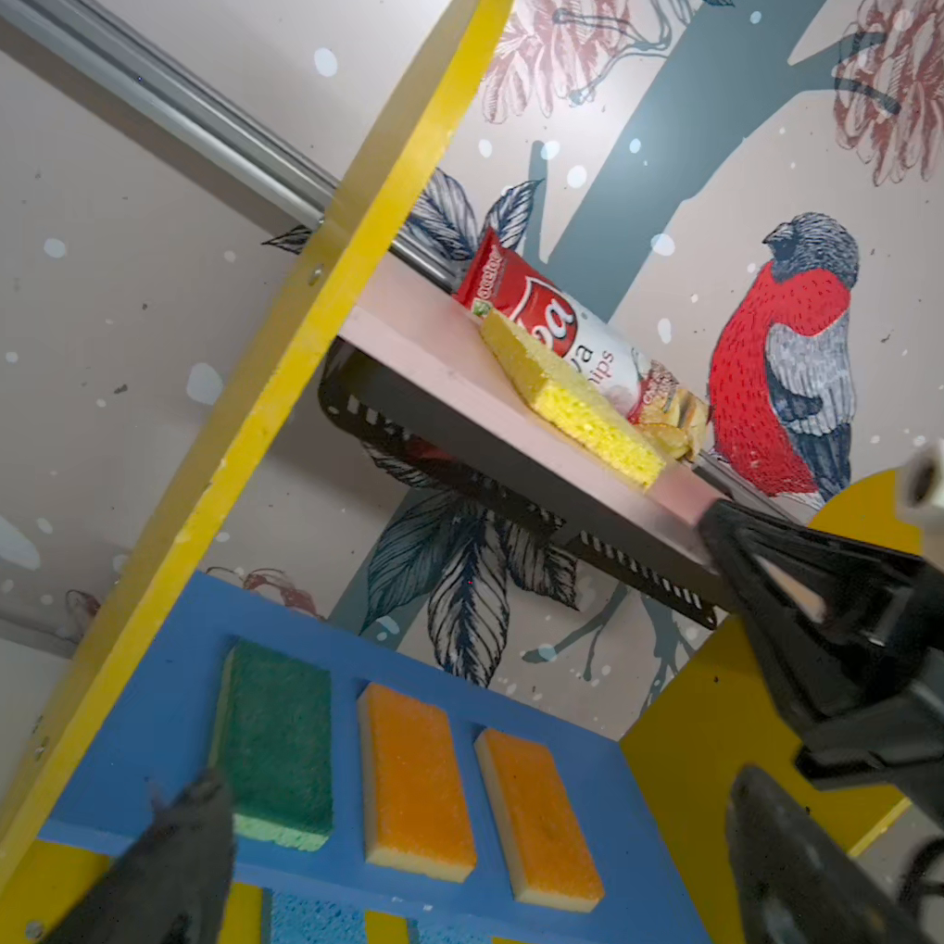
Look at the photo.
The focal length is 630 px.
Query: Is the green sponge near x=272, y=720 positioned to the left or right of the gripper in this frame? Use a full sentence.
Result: Compared with the jaws, the green sponge near x=272, y=720 is off to the left.
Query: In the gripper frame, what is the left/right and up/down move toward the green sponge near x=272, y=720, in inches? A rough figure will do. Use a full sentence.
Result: It's 5 in left and 9 in down in the gripper's frame.
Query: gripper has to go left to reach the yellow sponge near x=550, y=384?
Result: Nope
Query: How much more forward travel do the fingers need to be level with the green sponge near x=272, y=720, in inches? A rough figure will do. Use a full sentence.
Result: The approach-axis offset between the TCP and the green sponge near x=272, y=720 is 8 in.
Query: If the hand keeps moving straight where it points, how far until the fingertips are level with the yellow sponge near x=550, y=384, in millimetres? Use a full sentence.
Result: Ignoring sideways offset, the yellow sponge near x=550, y=384 is ahead of the fingertips along the tool axis by 189 mm.
